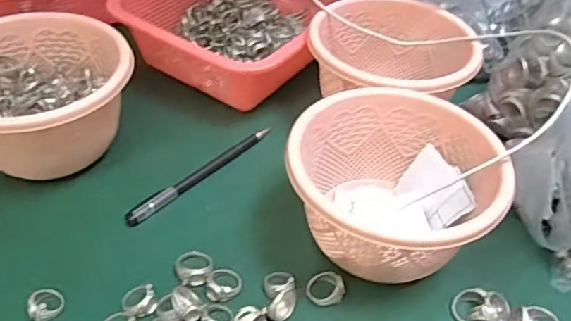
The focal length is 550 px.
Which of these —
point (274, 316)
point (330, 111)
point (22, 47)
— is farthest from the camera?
point (22, 47)

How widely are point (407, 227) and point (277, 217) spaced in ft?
0.334

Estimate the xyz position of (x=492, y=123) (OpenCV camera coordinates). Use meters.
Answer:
(0.192, -0.034, 0.513)

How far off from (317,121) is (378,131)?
0.209 feet

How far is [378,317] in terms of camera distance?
383 millimetres

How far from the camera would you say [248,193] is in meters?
0.455

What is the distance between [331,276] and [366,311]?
34 mm

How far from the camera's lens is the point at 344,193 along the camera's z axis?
17.95 inches

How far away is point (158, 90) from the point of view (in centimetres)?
55.0

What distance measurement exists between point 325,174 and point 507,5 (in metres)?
0.336

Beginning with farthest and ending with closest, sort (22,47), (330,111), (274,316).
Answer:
(22,47) → (330,111) → (274,316)

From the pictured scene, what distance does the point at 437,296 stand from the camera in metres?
0.390

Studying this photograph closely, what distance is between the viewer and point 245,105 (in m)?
0.533

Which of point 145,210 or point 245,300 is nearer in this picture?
point 245,300

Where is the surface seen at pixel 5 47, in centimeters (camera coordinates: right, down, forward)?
(-24.5, -9.9, 48.2)

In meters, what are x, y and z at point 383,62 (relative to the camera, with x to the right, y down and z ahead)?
(0.101, -0.102, 0.572)

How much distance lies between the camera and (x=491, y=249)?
0.424 meters

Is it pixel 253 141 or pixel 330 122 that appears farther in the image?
pixel 253 141

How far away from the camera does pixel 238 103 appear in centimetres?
53.3

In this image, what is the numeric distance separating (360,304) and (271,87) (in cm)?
22.6

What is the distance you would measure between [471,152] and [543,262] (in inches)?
4.01

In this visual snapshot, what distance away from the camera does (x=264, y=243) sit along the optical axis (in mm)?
423

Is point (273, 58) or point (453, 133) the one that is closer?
point (453, 133)
